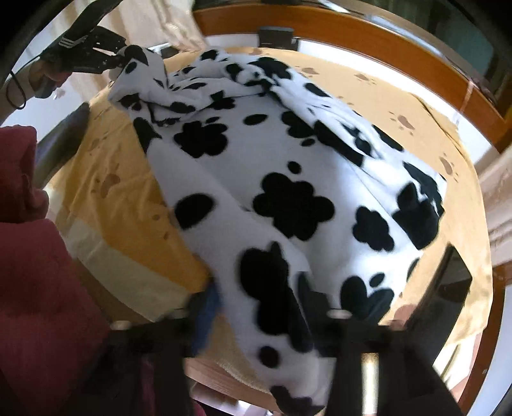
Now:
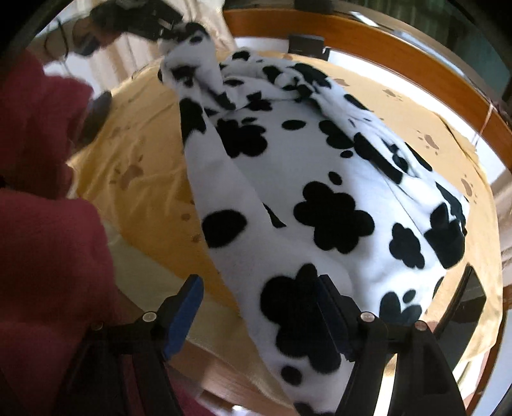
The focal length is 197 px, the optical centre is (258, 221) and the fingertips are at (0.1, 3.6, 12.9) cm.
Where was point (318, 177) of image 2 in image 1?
[277, 168]
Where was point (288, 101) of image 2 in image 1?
[252, 96]
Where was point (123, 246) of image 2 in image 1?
[106, 249]
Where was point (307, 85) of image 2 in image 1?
[267, 79]
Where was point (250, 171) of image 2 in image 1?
[213, 168]
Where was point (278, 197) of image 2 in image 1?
[238, 190]
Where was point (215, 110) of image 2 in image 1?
[175, 117]
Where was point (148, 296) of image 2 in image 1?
[130, 293]
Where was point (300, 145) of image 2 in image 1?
[260, 138]
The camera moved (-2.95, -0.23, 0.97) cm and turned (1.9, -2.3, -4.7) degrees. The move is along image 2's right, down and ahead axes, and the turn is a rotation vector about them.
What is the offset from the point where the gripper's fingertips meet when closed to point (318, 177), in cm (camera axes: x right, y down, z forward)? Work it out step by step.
In image 1: (277, 168)
Lens distortion: too large to triangulate
Depth ≈ 19.9 cm
Right of the camera ≈ 6.4 cm
Down from the camera ≈ -4.7 cm
Offset = (right, down, depth) − fingertips = (6.4, -4.7, 19.9) − (0.1, 3.6, 12.9) = (6.3, -8.3, 7.0) cm
Between the fingers? no
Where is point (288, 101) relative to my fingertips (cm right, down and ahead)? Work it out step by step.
In image 1: (252, 96)
Lens distortion: too large to triangulate
Depth ≈ 26.4 cm
Right of the camera ≈ 4.7 cm
Down from the camera ≈ -18.6 cm
Offset = (right, down, depth) − fingertips = (4.7, -18.6, 26.4) − (0.1, 3.6, 12.9) = (4.6, -22.2, 13.5) cm
Between the fingers? no
